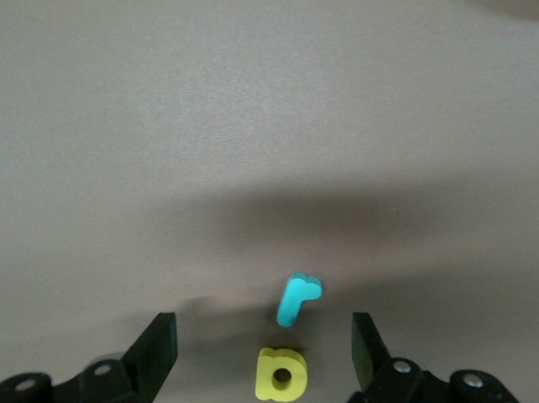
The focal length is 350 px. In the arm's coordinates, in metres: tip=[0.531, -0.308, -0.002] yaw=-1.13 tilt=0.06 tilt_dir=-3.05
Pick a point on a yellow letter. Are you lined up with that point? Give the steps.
Yellow letter: at (272, 360)
Going straight down, the gripper lands at: (265, 313)
Offset right in the picture ≈ 0.003 m
Offset up in the picture ≈ -0.021 m
Picture right, in the arm's axes = (cos(yaw), sin(yaw)) = (cos(-1.13), sin(-1.13)) = (0.427, -0.904)
Picture up, in the arm's axes = (-sin(yaw), cos(yaw)) = (0.904, 0.427)
Move = offset right × picture right + offset up × picture up = 0.003 × (0.427, -0.904) + (-0.021) × (0.904, 0.427) = (-0.018, -0.012) m
Goal = tip + move = (0.531, -0.308) + (-0.018, -0.012) = (0.513, -0.320) m
Distance to move = √((-0.018)² + (-0.012)²) = 0.022 m
Lined up (within 0.02 m)? 0.022 ≥ 0.02, so no
